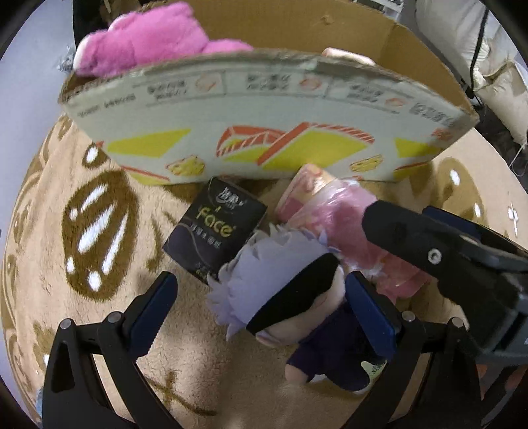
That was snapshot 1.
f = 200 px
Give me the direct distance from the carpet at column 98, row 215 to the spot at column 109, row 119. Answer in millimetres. 116 mm
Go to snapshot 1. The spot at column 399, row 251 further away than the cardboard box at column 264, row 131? nope
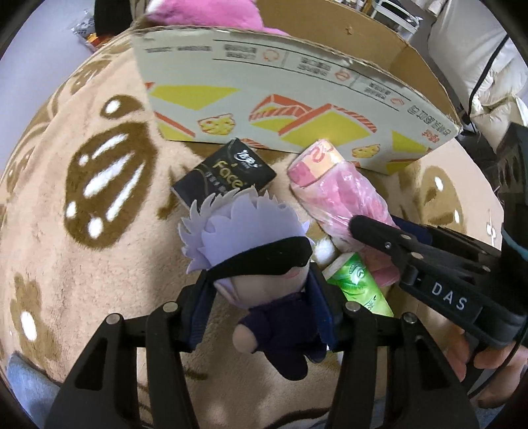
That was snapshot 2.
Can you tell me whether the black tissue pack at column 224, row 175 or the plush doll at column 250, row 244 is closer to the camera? the plush doll
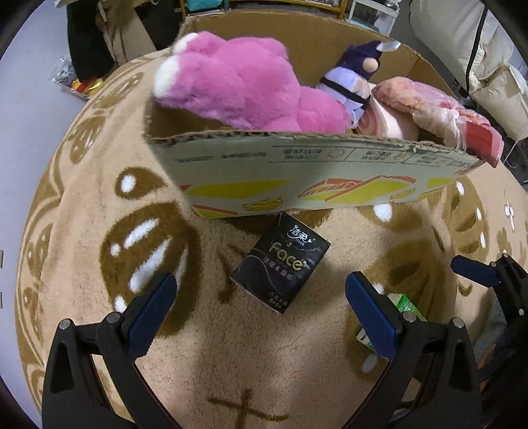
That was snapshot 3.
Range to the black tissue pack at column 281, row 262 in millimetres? 142 mm
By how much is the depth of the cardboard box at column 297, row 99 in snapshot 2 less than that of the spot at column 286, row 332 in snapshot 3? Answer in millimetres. 38 mm
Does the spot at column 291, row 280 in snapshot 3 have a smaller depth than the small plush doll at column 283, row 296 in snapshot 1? nope
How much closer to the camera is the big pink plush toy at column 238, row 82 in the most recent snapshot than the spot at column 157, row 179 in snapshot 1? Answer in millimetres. 70 mm
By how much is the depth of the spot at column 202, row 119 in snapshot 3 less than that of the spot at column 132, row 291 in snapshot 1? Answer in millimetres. 48 mm
